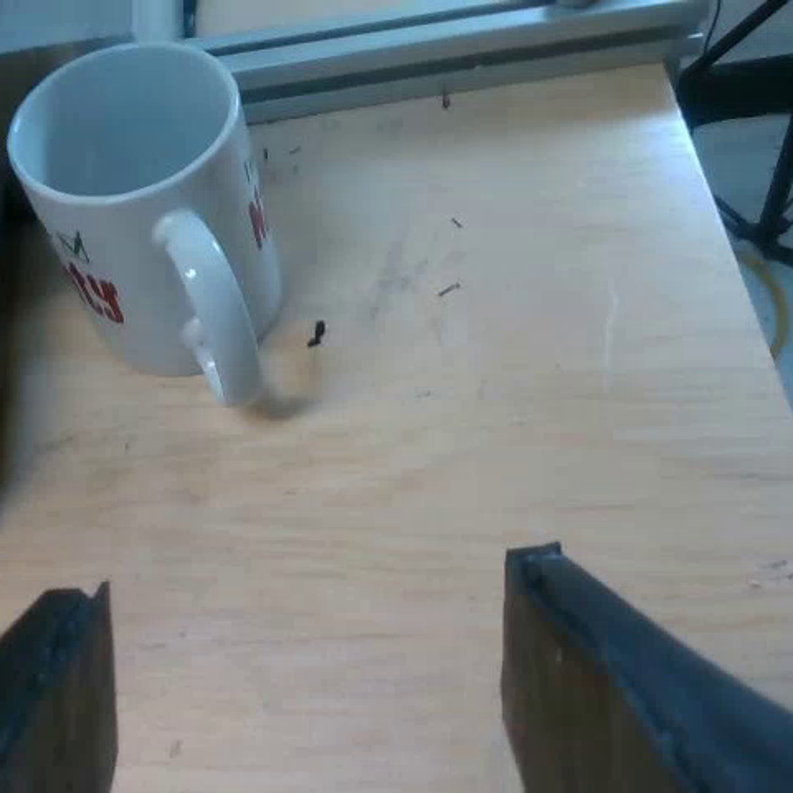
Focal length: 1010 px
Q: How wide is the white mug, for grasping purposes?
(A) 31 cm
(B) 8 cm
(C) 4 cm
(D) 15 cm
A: B
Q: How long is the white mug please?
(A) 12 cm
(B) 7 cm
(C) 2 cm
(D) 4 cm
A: A
